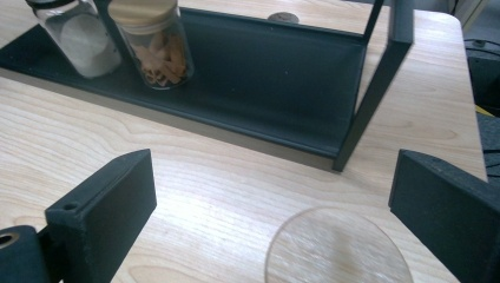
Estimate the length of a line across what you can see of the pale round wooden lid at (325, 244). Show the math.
Physical size ≈ 5.9 cm
Endpoints: (270, 244), (394, 244)
Size in pixels = 394 − 270 = 124 px
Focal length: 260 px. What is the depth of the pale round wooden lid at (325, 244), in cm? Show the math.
Distance = focal length × physical size / size in pixels = 260 × 5.9 / 124 = 12.4 cm
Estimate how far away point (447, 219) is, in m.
0.071
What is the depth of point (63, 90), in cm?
32.3
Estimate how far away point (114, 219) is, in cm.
6.8
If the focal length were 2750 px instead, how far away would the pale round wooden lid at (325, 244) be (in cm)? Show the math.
Distance = focal length × physical size / size in pixels = 2750 × 5.9 / 124 = 130.8 cm
